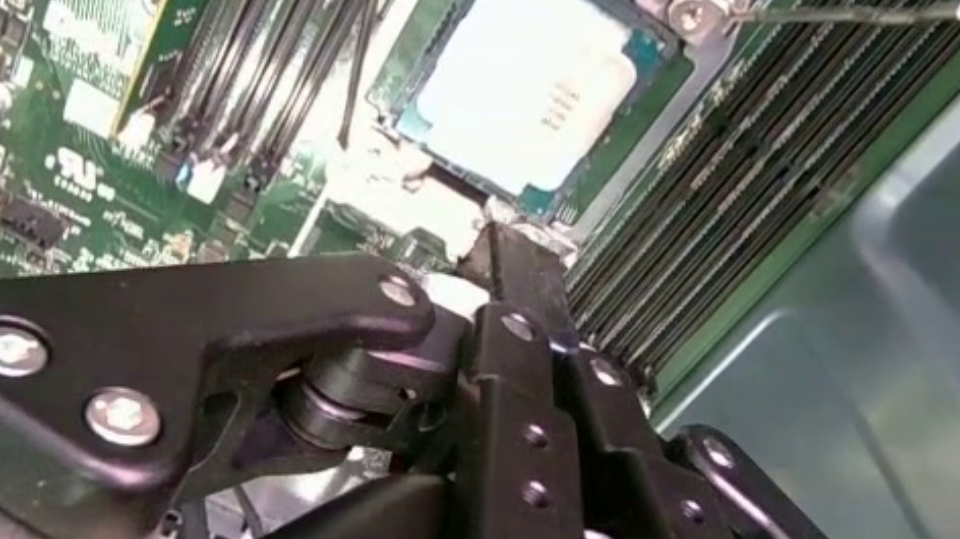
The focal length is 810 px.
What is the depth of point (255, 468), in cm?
10.4
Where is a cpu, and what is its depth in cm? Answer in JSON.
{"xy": [542, 92], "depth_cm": 19.8}
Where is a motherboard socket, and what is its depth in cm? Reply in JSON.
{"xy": [692, 3], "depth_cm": 18.6}
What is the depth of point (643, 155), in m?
0.211
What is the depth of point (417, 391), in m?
0.113
